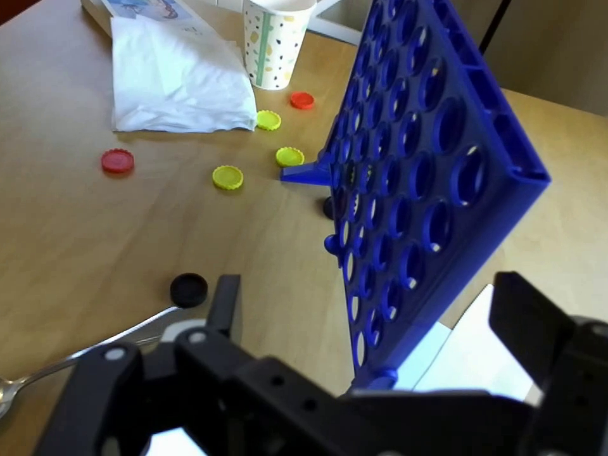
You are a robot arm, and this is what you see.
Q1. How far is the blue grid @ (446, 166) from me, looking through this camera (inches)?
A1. About 8.5in from the camera.

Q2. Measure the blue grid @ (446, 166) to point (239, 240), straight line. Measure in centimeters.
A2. Best guess: 26.0cm.

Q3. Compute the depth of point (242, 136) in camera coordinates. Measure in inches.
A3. It's roughly 21.3in from the lens.

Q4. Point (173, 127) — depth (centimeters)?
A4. Roughly 52.3cm.

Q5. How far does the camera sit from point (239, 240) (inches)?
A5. 17.3in or so.

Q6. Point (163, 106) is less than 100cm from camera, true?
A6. Yes.

